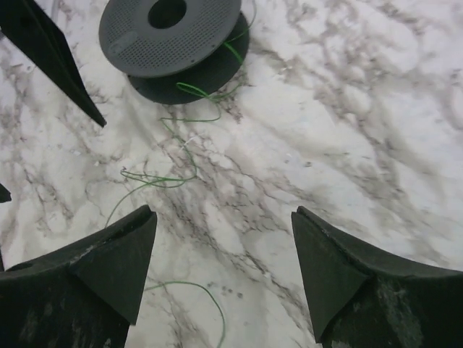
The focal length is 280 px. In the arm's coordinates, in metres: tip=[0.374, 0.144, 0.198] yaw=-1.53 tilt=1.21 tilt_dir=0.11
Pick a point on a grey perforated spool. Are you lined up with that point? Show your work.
Grey perforated spool: pixel (142, 50)
Spot straight below the gripper: (260, 245)
Error right in the image ~ -0.132 m
Error up in the image ~ 0.238 m
Image right, in the arm's axes = (cos(yaw), sin(yaw)) = (cos(-1.53), sin(-1.53)) = (0.041, -0.999)
Image up, in the arm's axes = (-sin(yaw), cos(yaw)) = (0.999, 0.041)
Move = error right * image right + error up * image up = -0.132 * (0.041, -0.999) + 0.238 * (0.999, 0.041) = (0.232, 0.142) m
New position = tip + move = (0.374, 0.144) + (0.232, 0.142) = (0.606, 0.286) m
Length of the move = sqrt(0.232**2 + 0.142**2) = 0.272 m
Lined up (within 0.02 m)? 0.272 >= 0.02, so no
